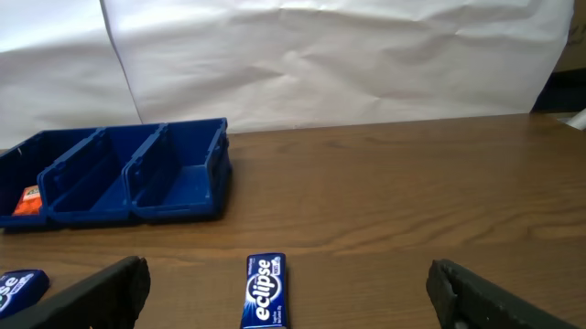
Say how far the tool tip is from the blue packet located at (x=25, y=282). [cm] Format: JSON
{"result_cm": 32.4}

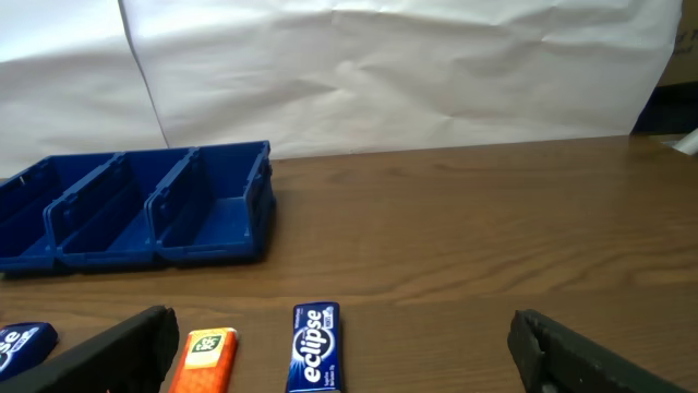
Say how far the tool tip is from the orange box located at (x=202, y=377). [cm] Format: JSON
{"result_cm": 21.0}

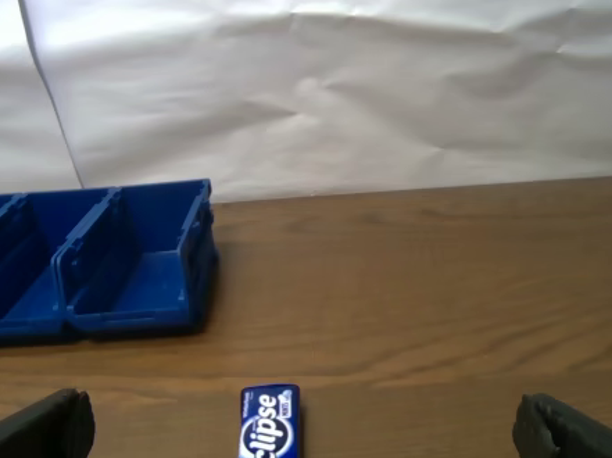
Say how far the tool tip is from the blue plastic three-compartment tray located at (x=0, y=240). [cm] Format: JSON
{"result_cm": 43.3}

